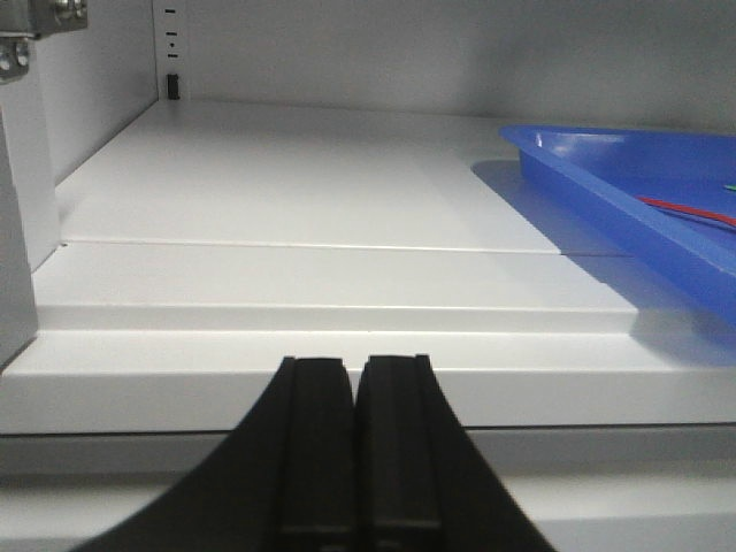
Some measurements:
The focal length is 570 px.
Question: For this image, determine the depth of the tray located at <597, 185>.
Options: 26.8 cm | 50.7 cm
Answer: 26.8 cm

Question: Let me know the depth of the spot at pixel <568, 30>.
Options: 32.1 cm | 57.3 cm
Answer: 57.3 cm

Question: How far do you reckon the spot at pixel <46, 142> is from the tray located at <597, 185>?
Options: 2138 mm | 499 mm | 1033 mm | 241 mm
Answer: 241 mm

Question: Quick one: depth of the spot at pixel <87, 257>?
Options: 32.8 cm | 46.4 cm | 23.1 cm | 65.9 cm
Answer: 23.1 cm

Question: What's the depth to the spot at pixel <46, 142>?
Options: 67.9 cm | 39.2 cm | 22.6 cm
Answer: 22.6 cm

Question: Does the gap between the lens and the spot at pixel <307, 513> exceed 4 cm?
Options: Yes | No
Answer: Yes

